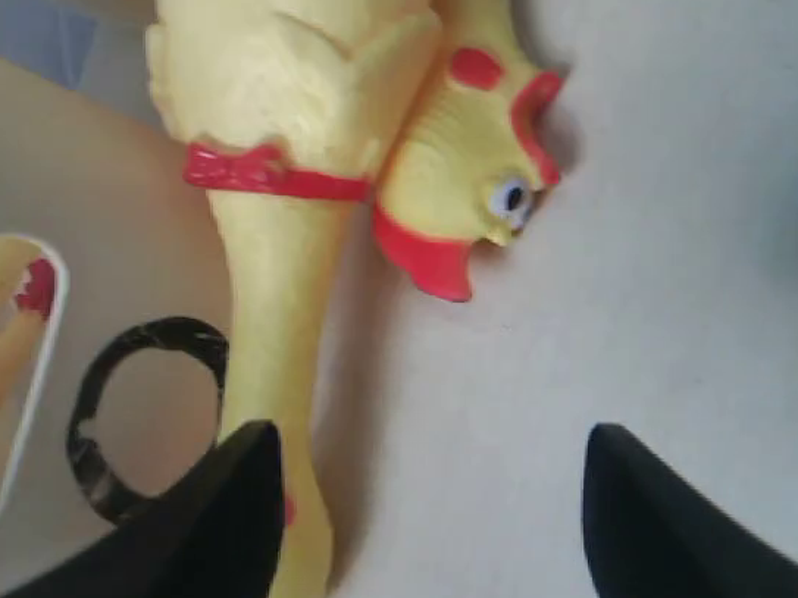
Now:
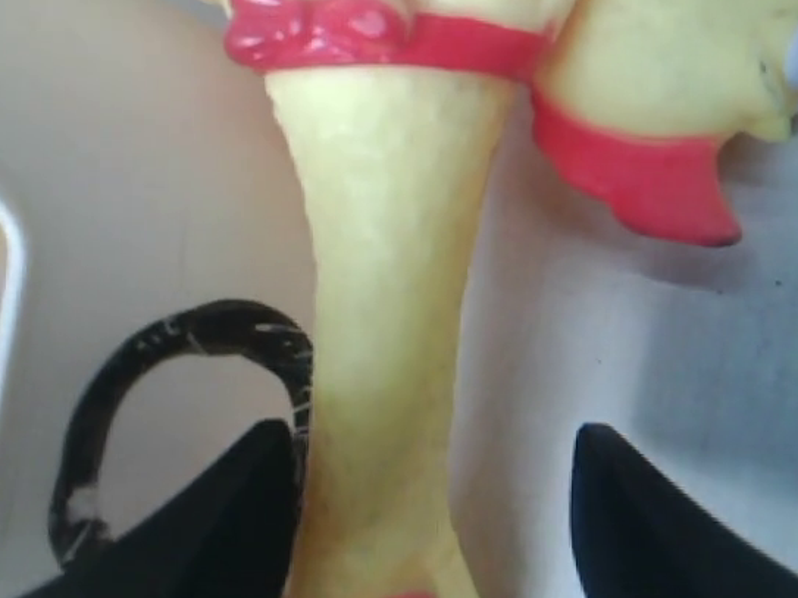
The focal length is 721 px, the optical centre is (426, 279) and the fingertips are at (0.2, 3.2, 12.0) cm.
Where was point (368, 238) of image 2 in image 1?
[261, 284]
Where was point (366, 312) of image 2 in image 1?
[261, 327]
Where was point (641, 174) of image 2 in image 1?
[425, 257]
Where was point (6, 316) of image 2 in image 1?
[56, 311]
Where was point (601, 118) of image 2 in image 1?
[406, 222]
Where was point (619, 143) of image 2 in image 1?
[414, 238]
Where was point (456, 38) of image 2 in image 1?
[309, 182]
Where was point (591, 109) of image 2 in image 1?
[401, 217]
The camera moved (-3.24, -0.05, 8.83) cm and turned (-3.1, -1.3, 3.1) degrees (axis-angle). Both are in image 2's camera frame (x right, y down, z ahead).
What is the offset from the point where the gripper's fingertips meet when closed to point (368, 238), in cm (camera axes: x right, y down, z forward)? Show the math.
Same point in image 1: (261, 284)
Lens distortion: small
Corrected for the turn = (261, 284) rotated by (3.1, 1.3, -3.1) degrees = (277, 253)
Shift in x = 277 - 368 = -91 px
Pixels from centre = 277 - 426 = -149 px
Depth = (focal length · move right - pixels from centre · move ahead) / shift = (721 · (-3.24) - (-149) · 8.83) / (-91) = (-2336.04 - (-1315.67)) / (-91) = -1020.37 / (-91) = 11.2 cm
Right of the camera = (x - centre x) · depth / focal length = (368 - 426) · 11.2 / 721 = -0.9 cm
Down from the camera = (y - centre y) · depth / focal length = (238 - 279) · 11.2 / 721 = -0.6 cm
From the fingertips = (right, down, depth) - fingertips = (-0.9, -0.6, 11.2) - (0.2, 3.2, 12.0) = (-1.1, -3.8, -0.8) cm
Between the fingers? no
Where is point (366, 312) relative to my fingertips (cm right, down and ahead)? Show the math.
Same point in image 1: (261, 327)
Lens distortion: small
Corrected for the turn = (261, 327) rotated by (3.1, 1.3, -3.1) degrees = (280, 296)
Shift in x = 280 - 366 = -86 px
Pixels from centre = 280 - 426 = -146 px
Depth = (focal length · move right - pixels from centre · move ahead) / shift = (721 · (-3.24) - (-146) · 8.83) / (-86) = (-2336.04 - (-1289.18)) / (-86) = -1046.86 / (-86) = 12.2 cm
Right of the camera = (x - centre x) · depth / focal length = (366 - 426) · 12.2 / 721 = -1.0 cm
Down from the camera = (y - centre y) · depth / focal length = (312 - 279) · 12.2 / 721 = 0.6 cm
From the fingertips = (right, down, depth) - fingertips = (-1.0, 0.6, 12.2) - (0.2, 3.2, 12.0) = (-1.2, -2.6, 0.2) cm
Between the fingers? no
